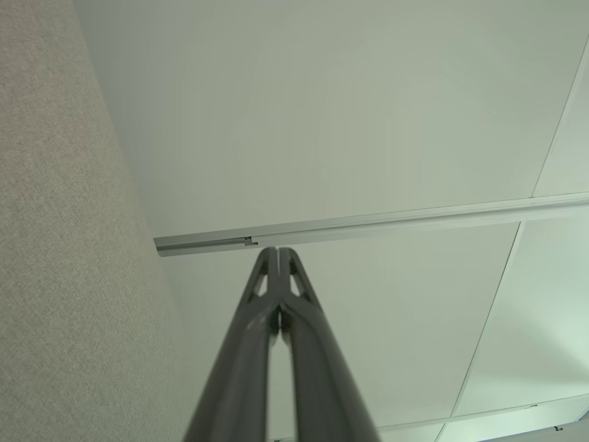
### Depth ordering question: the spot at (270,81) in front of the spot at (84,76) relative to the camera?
nope

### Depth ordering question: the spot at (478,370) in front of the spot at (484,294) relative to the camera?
nope

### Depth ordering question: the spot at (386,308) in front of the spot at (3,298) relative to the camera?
nope

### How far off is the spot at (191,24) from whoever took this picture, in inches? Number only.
21.2

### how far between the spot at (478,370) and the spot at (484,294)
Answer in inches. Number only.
17.4

